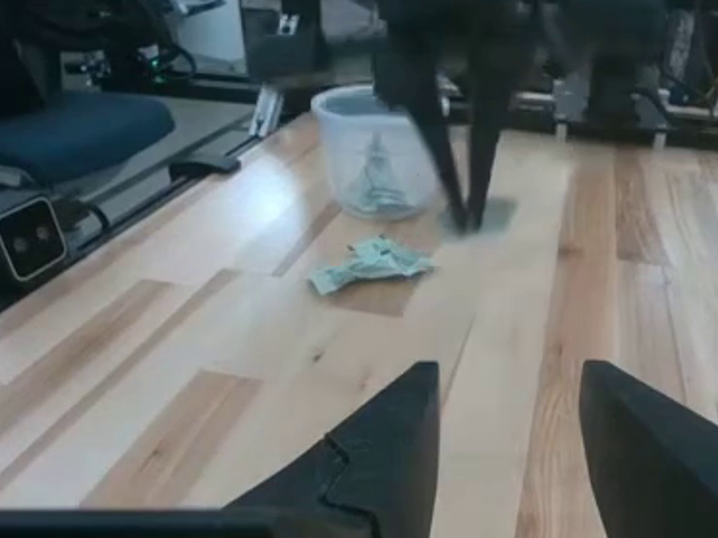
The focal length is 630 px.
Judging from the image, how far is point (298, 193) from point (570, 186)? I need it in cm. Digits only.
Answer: 24.3
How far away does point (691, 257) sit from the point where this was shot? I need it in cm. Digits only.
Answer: 42.9
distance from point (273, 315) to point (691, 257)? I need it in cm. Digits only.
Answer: 29.9
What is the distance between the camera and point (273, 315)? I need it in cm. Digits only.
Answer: 38.5
